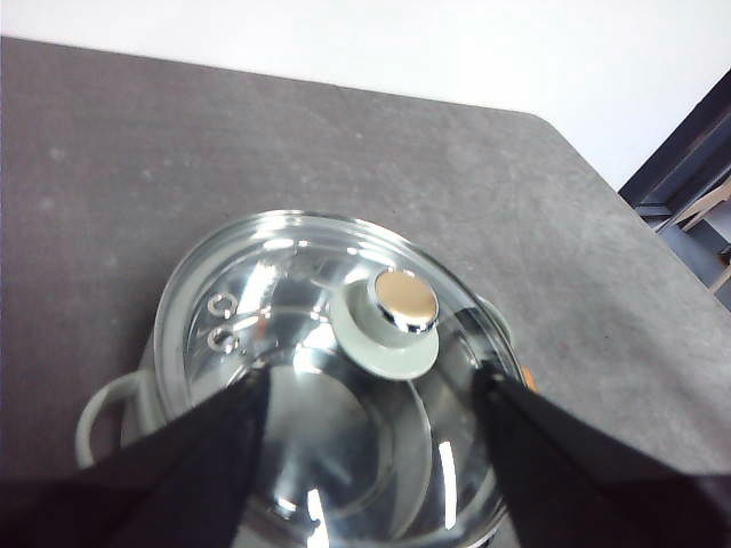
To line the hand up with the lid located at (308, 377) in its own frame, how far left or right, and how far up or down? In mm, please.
Go 50 millimetres left and 140 millimetres down.
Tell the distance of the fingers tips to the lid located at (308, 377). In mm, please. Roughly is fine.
approx 272 millimetres
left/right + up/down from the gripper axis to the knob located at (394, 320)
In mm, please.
It's 11 millimetres right and 45 millimetres down.
